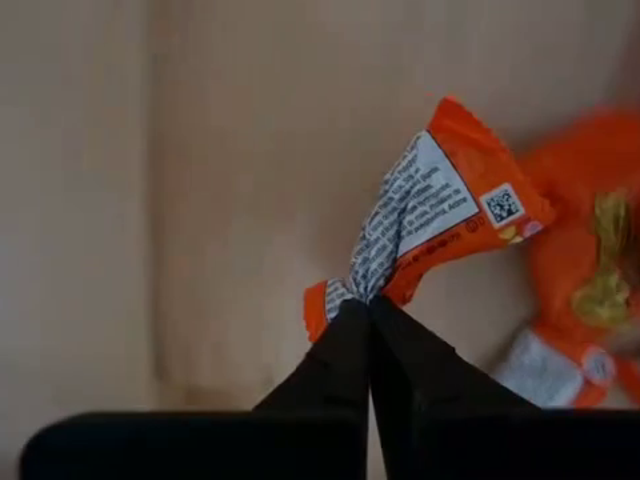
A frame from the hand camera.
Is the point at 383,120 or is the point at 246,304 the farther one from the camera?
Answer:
The point at 246,304 is deeper.
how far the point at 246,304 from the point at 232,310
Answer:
Close to 0.5 cm.
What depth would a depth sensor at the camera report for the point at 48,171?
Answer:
Its depth is about 13.1 cm.
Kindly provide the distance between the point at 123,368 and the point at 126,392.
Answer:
Estimated: 1.1 cm.
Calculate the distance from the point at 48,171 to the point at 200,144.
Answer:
Just about 4.8 cm.
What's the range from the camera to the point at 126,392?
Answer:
Estimated at 16.1 cm.
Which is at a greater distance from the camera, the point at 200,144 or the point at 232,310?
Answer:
The point at 232,310, by depth.
